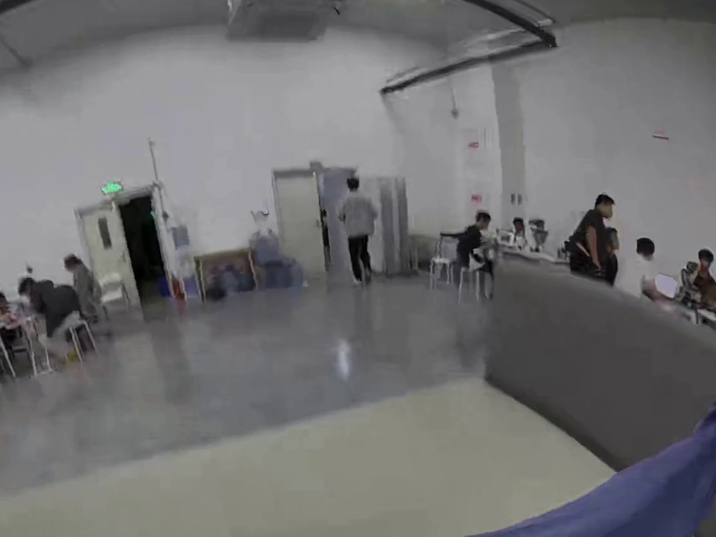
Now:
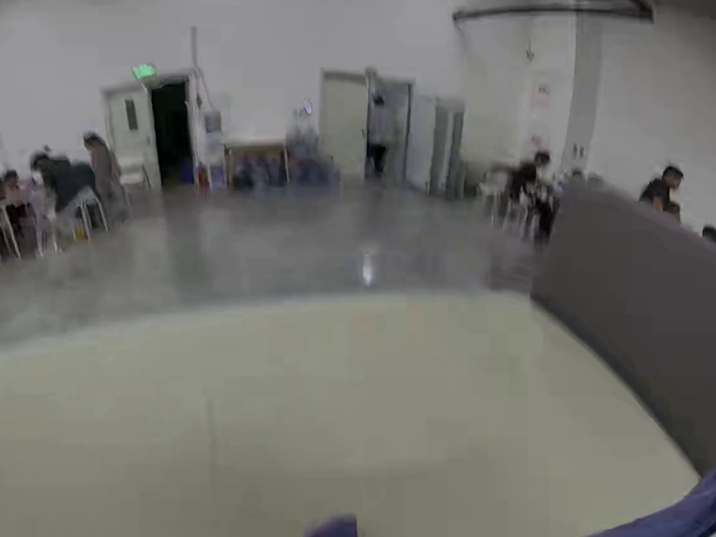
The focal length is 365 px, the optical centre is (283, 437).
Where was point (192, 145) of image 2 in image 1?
[163, 259]
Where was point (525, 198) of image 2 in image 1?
[474, 262]
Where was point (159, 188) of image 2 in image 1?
[138, 304]
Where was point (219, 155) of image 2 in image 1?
[190, 266]
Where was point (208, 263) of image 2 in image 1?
[196, 379]
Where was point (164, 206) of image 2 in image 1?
[145, 322]
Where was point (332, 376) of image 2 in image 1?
[321, 489]
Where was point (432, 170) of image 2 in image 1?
[385, 252]
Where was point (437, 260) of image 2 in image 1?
[402, 344]
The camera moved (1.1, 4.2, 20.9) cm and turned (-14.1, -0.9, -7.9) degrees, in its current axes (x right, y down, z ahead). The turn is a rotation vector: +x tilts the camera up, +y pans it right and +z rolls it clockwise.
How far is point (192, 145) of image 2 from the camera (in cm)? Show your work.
Match in image 1: (163, 259)
Lens distortion: too large to triangulate
Depth ≈ 452.4 cm
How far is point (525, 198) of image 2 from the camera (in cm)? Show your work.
Match in image 1: (474, 262)
Lens distortion: too large to triangulate
Depth ≈ 312.8 cm
